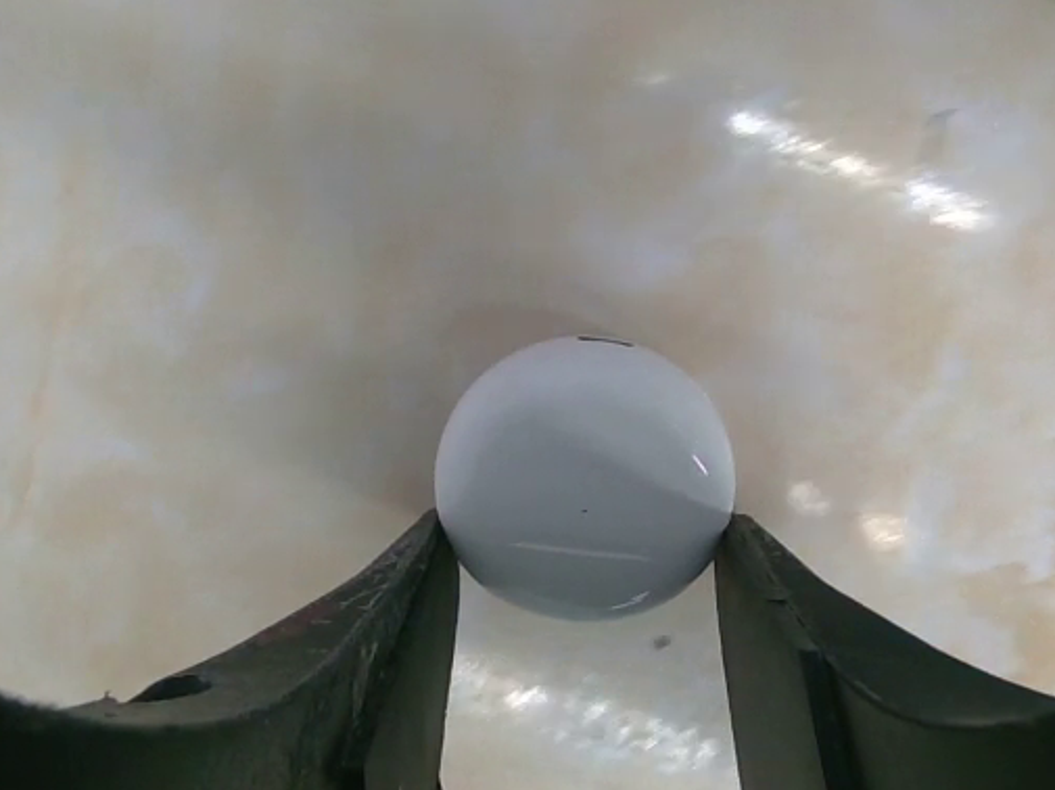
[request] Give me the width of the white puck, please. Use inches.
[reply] Approx. 1.9 inches
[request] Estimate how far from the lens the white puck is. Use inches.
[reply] Approx. 5.1 inches
